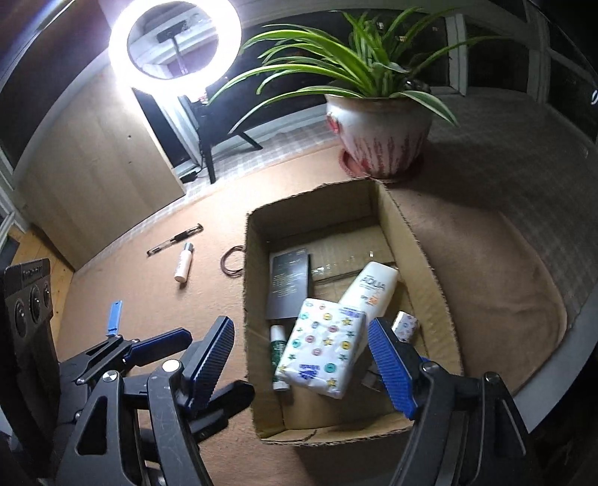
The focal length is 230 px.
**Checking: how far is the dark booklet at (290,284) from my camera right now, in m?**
Approximately 0.260 metres.

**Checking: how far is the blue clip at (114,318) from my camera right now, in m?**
Approximately 0.338 metres.

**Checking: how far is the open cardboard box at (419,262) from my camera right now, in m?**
Approximately 0.200 metres.

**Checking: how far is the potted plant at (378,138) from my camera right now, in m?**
Approximately 0.260 metres.

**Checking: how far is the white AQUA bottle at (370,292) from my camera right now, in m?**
Approximately 0.222 metres.

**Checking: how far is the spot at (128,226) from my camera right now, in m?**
Approximately 0.505 metres.

